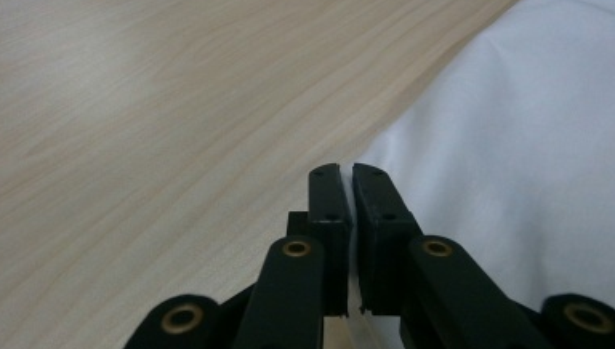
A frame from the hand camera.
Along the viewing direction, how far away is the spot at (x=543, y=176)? 16.8 cm
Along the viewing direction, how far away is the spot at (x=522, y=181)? 16.7 cm
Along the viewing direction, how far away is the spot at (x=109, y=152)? 18.0 cm
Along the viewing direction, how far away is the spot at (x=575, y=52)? 20.3 cm
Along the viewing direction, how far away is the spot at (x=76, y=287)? 15.1 cm
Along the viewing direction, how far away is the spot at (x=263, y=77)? 20.4 cm
